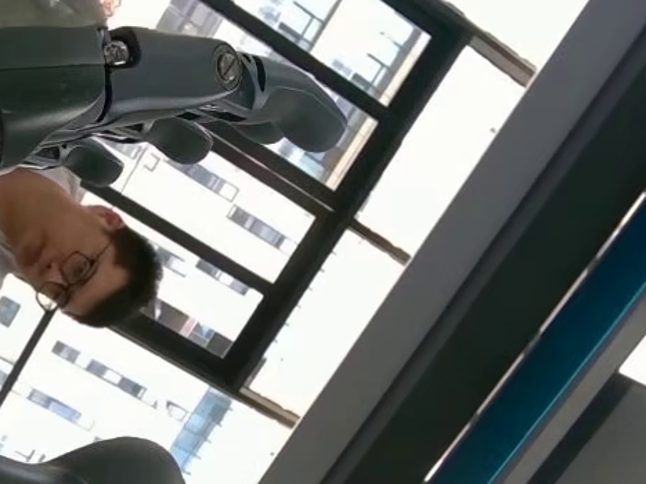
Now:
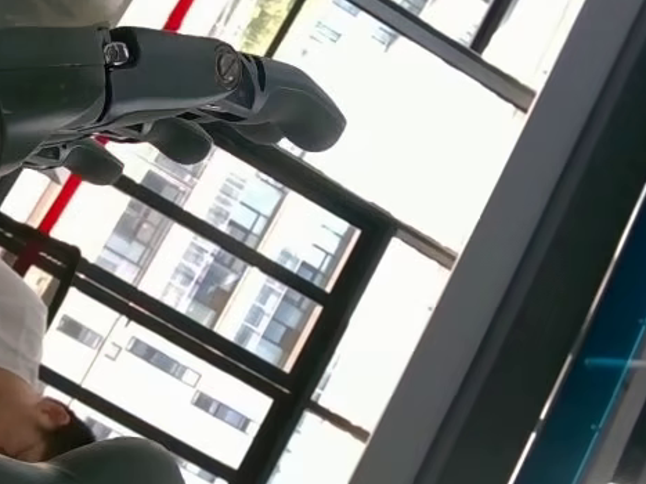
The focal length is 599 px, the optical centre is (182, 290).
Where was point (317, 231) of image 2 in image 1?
[374, 39]
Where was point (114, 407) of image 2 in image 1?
[153, 215]
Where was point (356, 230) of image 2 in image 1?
[422, 36]
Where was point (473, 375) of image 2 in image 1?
[529, 203]
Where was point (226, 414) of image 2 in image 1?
[261, 230]
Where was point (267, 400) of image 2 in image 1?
[309, 217]
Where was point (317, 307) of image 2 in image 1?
[369, 121]
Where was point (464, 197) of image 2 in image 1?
out of view
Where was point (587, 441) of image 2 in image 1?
[644, 276]
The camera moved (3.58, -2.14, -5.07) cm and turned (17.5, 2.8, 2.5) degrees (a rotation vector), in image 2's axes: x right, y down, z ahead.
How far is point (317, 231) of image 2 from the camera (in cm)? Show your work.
Match in image 1: (374, 39)
Lens distortion: small
Without the rotation = (374, 39) rotated by (-17.5, -2.8, -2.5) degrees = (323, 230)
Disparity in x = 323 − 317 = 6 px, too small to triangulate
Estimated depth ≈ 240.4 cm
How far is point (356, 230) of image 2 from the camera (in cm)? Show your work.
Match in image 1: (422, 36)
Lens distortion: small
Without the rotation = (422, 36) rotated by (-17.5, -2.8, -2.5) degrees = (365, 227)
Disparity in x = 365 − 356 = 9 px, too small to triangulate
Estimated depth ≈ 241.1 cm
